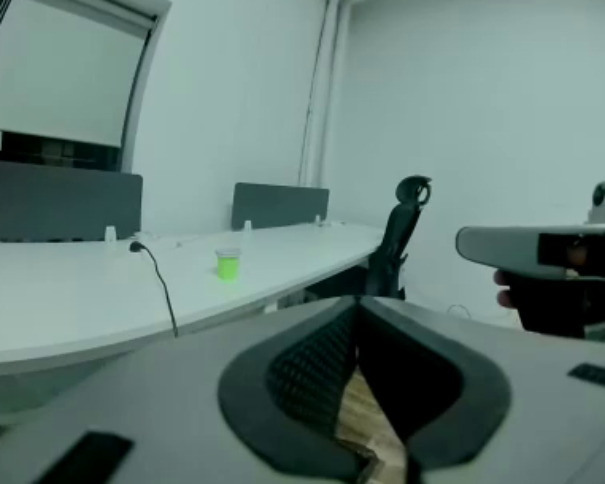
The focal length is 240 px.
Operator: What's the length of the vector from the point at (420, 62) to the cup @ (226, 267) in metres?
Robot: approx. 1.87 m
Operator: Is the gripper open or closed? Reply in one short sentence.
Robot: The gripper looks closed, with its jaw tips together.
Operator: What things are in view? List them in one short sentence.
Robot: There is a white desk, a green and clear cup, a black cable, dark divider panels, a black office chair, a window blind and part of a gripper.
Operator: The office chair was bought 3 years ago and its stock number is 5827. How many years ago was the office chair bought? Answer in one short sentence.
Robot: The office chair was bought 3 years ago.
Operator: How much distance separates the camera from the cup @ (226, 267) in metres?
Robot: approx. 0.71 m
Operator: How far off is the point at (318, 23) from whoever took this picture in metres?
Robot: approx. 1.36 m
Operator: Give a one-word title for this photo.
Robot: Office
